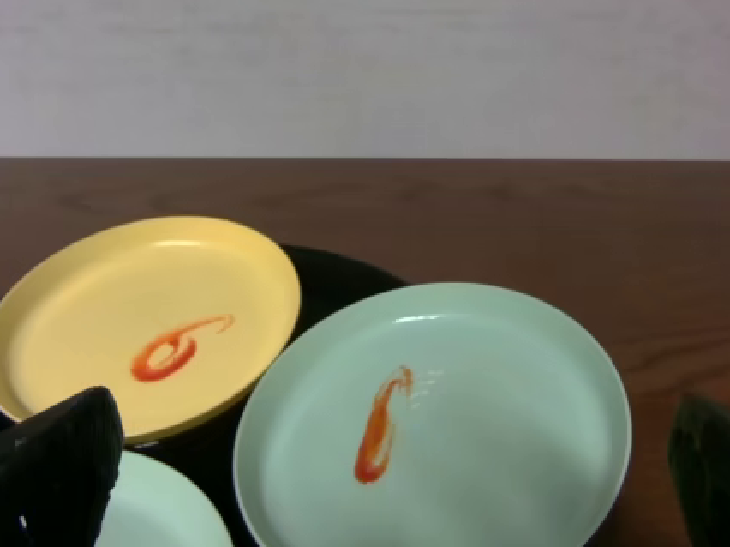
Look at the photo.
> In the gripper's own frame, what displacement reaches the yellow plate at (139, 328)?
Left: 15.8 centimeters; down: 12.7 centimeters; forward: 22.1 centimeters.
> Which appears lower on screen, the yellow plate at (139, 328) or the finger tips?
The finger tips.
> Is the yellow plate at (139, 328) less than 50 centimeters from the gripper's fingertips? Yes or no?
Yes.
